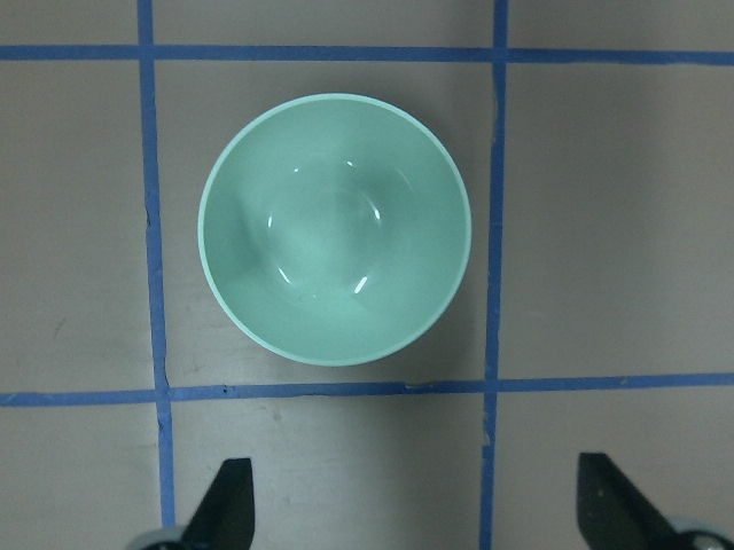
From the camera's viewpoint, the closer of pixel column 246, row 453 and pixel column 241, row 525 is pixel column 241, row 525.
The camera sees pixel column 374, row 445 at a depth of 39.9cm.
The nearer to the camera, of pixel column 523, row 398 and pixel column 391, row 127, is pixel column 391, row 127.
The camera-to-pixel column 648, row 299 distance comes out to 39.6cm.
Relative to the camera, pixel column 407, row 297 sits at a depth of 34.0cm.
